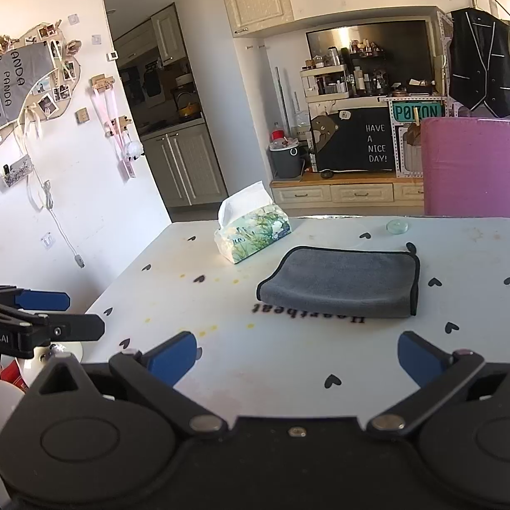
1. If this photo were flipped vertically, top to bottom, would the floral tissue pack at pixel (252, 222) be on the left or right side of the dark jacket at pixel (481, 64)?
Left.
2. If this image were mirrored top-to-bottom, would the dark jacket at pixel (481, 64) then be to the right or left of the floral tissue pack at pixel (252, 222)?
Right.
